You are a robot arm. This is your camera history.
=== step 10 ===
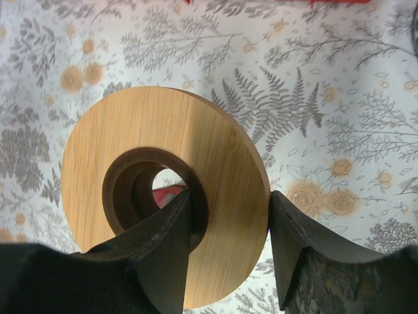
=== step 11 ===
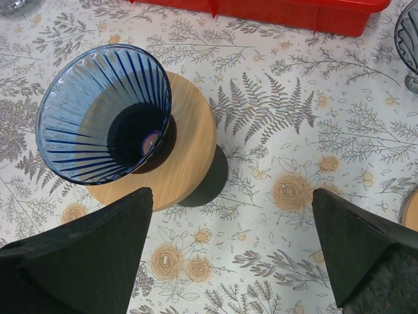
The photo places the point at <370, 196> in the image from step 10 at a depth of 28.9 cm.
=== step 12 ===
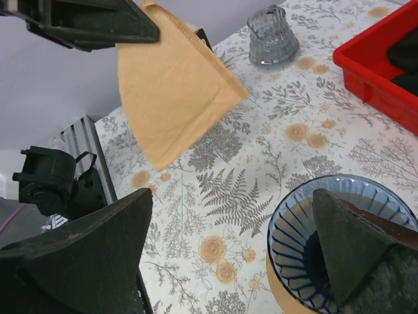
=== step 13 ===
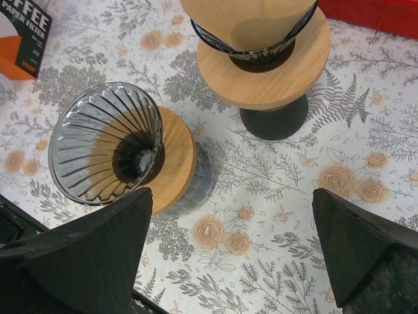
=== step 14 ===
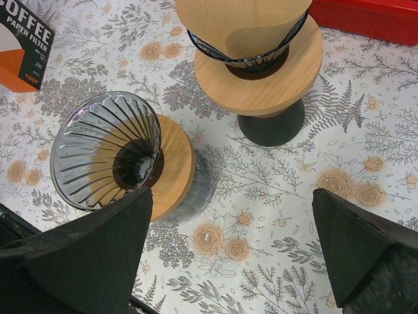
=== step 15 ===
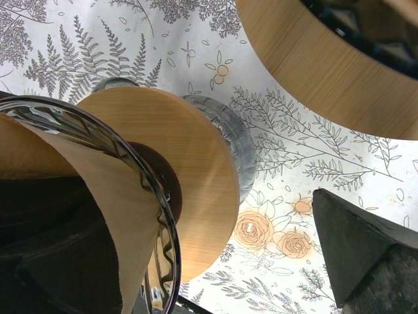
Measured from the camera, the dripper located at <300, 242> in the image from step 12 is 21.9 cm away.
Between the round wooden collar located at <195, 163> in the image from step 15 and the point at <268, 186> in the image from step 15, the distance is 11.9 cm.
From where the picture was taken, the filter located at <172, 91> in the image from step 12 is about 24.0 cm away.
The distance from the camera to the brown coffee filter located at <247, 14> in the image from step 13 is 17.5 cm.
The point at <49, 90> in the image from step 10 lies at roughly 44.7 cm from the camera.
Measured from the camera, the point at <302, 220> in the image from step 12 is 21.3 cm away.
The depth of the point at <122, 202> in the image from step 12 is 12.3 cm.
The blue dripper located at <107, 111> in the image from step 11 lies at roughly 23.2 cm from the camera.
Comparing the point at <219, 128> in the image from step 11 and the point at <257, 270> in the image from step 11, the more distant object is the point at <219, 128> in the image from step 11.
